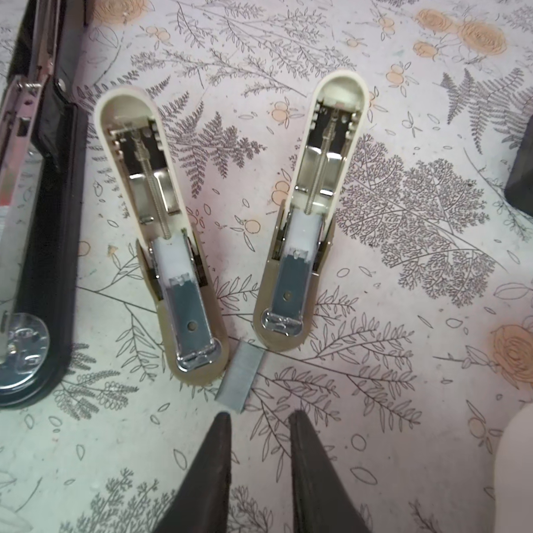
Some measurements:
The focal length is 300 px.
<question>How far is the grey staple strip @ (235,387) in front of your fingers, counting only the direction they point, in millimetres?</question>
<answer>33 millimetres</answer>
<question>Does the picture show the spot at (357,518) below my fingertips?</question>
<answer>yes</answer>
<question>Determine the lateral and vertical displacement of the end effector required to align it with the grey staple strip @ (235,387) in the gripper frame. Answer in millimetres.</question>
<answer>left 10 millimetres; down 20 millimetres</answer>
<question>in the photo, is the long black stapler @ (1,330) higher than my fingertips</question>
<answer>yes</answer>
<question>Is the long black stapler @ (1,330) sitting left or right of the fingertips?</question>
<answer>left</answer>
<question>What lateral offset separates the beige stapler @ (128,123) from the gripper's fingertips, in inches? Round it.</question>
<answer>left 2 inches</answer>
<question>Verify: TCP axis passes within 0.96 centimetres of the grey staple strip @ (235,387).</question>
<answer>no</answer>
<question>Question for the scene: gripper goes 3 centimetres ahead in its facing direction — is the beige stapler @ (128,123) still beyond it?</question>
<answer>yes</answer>
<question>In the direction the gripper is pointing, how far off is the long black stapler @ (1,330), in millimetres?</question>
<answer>25 millimetres</answer>
